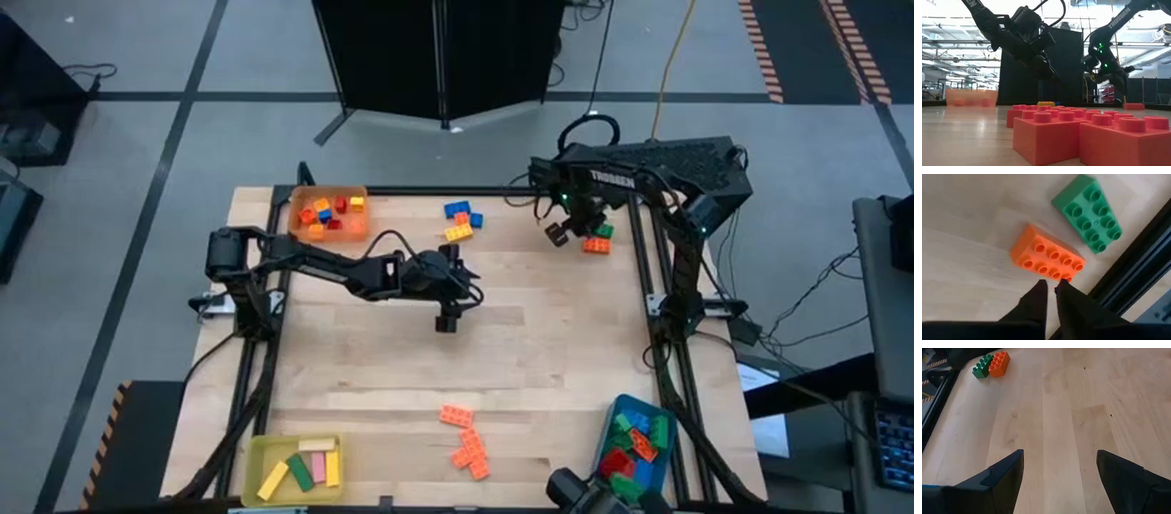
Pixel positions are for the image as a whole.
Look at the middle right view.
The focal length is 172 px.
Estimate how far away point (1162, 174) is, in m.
0.151
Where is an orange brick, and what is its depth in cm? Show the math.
Pixel: (1047, 256)
Opposite edges: (1037, 273), (1057, 241)
Apparent size = √((1057 − 1037)² + (273 − 241)²) = 38 px
Real size ≈ 3.2 cm
Distance from the camera = focal length × real size ÷ apparent size = 172 × 3.2 ÷ 38 = 14.5 cm
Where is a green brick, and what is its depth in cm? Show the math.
Pixel: (1089, 212)
Opposite edges: (1073, 227), (1106, 199)
Apparent size = √((1106 − 1073)² + (227 − 199)²) = 43 px
Real size ≈ 3.1 cm
Distance from the camera = focal length × real size ÷ apparent size = 172 × 3.1 ÷ 43 = 12.4 cm
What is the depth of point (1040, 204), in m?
0.133
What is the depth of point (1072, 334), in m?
0.077
